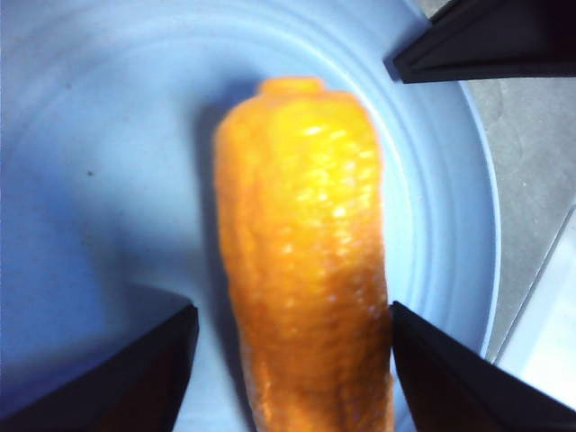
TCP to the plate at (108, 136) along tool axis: 29 millimeters
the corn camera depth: 104 millimeters
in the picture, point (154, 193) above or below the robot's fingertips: above
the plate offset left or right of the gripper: left: 61 millimeters
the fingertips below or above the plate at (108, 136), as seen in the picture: below
